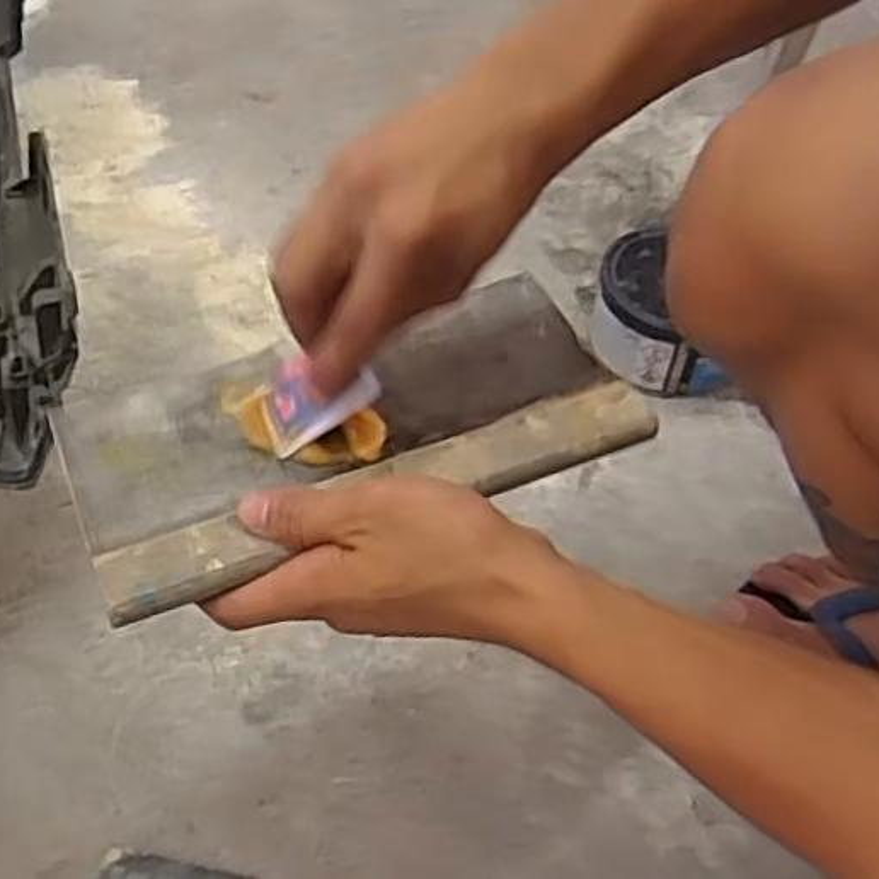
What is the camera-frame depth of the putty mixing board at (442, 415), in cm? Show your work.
Edge pixels: (92, 564), (646, 399)
True size across the view ≈ 25.7 cm
Apparent size = √((646 − 92)² + (564 − 399)²) = 578 px
Focal length ≈ 1040 px
Depth = focal length × true size ÷ apparent size = 1040 × 25.7 ÷ 578 = 46.2 cm
